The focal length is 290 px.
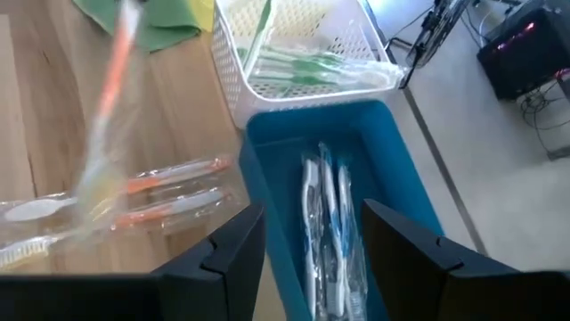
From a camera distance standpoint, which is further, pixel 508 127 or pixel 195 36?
pixel 508 127

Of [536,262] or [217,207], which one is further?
[536,262]

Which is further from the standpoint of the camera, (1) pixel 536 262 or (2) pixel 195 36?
(1) pixel 536 262

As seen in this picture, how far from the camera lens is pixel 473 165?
186.8cm

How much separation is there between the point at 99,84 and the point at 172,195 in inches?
5.33

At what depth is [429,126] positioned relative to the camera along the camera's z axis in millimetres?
1820

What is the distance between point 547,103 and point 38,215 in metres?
3.249

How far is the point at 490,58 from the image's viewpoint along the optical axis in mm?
2311

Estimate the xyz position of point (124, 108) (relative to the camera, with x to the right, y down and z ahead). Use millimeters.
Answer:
(-168, -52, 289)

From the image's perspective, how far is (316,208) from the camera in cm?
32.7

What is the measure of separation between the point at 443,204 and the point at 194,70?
1.676m

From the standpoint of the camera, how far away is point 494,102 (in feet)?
7.348

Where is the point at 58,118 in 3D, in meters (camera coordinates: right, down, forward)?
(-0.214, -0.039, 0.262)

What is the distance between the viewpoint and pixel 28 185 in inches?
9.29

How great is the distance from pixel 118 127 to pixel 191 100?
7.9 cm

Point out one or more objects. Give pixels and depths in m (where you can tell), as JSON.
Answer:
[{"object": "white mesh basket", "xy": [294, 53]}, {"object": "blue bin", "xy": [391, 186], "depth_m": 0.364}]

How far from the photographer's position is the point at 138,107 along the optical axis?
29.5cm

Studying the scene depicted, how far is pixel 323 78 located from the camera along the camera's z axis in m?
0.331
